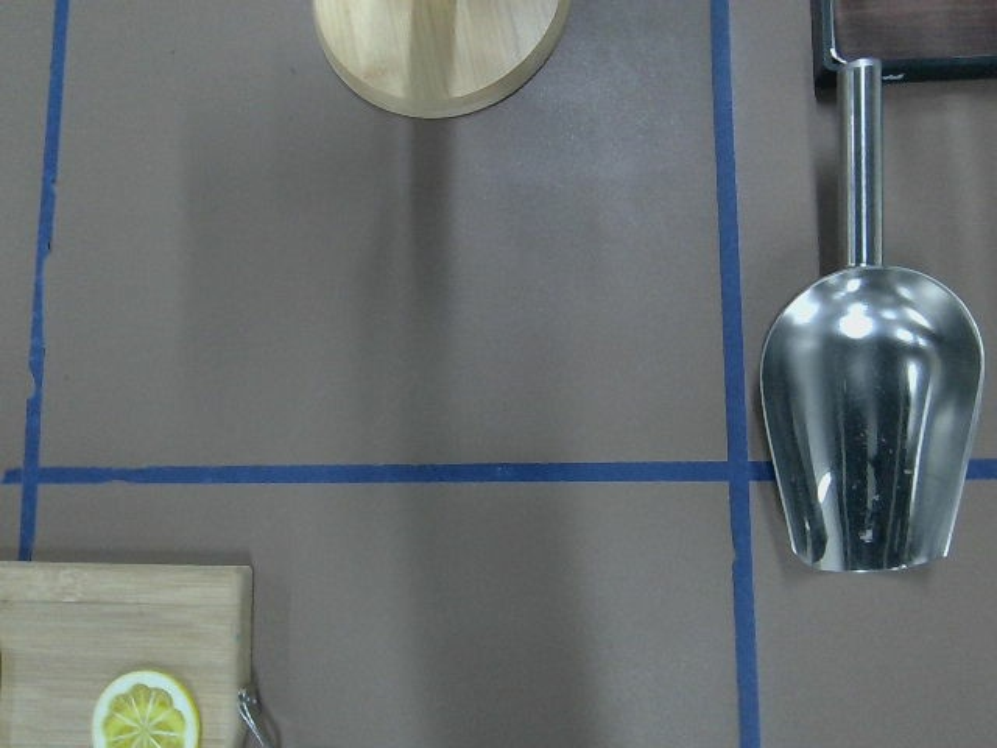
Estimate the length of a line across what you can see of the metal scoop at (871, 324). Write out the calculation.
Real span ≈ 23.7 cm
Endpoints: (871, 59), (871, 569)
Span in the image = 569 - 59 = 510 px
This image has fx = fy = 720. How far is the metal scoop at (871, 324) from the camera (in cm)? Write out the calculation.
Depth = focal length × real span / span in the image = 720 × 23.7 / 510 = 33.5 cm
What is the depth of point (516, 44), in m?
0.40
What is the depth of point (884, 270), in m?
0.33
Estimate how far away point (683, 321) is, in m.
0.38
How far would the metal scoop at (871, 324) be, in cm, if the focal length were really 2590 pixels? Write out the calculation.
Depth = focal length × real span / span in the image = 2590 × 23.7 / 510 = 120.4 cm
